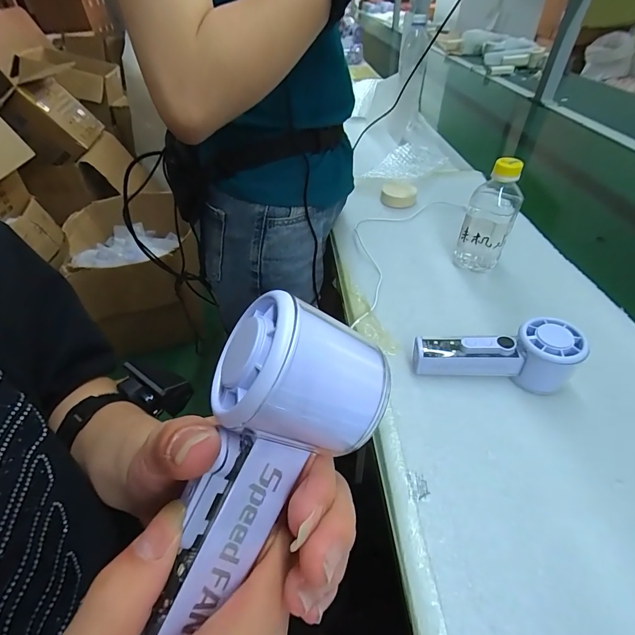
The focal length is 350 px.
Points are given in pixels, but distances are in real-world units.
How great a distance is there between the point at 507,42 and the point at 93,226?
1.865 metres

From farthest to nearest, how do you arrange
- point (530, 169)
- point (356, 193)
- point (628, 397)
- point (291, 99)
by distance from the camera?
point (530, 169) → point (356, 193) → point (291, 99) → point (628, 397)

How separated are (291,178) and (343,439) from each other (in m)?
0.378

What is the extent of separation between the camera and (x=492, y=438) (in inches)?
12.77

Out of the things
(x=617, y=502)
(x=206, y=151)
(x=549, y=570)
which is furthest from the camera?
(x=206, y=151)

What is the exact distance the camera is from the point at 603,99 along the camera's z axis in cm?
108.4

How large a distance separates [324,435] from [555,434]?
0.945ft

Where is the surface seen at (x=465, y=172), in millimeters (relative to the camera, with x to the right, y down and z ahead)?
(298, -292, 709)

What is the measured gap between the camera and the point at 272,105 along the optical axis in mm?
401

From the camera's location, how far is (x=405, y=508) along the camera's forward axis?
28.5 centimetres

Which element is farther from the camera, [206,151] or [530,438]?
[206,151]

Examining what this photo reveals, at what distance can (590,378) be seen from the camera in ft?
1.190

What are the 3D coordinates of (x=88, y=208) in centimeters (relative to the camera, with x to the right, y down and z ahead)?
(-95.2, -45.3, 146.0)

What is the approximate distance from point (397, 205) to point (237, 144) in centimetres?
30.8

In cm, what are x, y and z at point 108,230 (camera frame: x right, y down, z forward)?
(-89.6, -37.1, 150.7)

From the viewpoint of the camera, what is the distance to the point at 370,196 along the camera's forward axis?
0.643 meters

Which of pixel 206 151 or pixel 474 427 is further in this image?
pixel 206 151

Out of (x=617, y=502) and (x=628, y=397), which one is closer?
(x=617, y=502)

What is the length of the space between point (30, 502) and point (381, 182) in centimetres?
64.7

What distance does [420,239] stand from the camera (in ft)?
1.898

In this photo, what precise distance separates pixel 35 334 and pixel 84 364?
6.1 centimetres

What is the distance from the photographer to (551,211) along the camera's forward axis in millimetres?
1033

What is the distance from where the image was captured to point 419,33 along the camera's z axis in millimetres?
766
